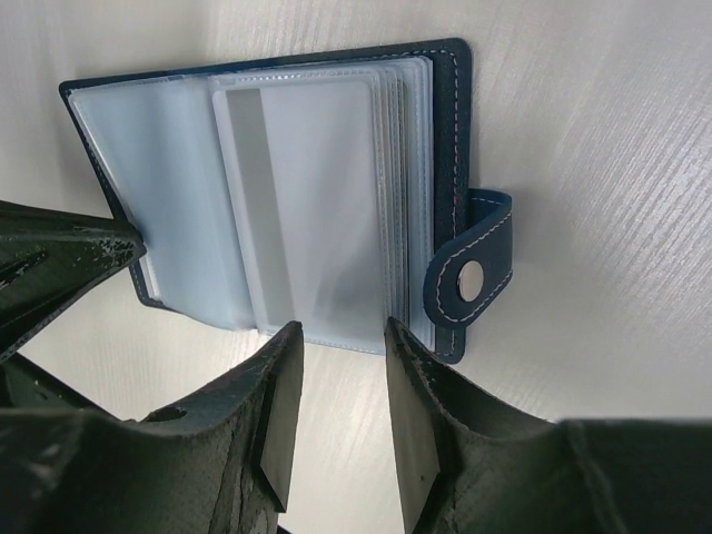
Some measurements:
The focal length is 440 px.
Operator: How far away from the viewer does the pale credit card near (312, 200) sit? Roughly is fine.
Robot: The depth is 14 cm.
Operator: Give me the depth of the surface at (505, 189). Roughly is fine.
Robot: 13 cm from the camera.
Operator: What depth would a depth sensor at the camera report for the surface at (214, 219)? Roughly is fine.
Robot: Somewhere near 16 cm.
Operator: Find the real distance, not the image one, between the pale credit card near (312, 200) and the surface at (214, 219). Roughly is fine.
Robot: ~4 cm
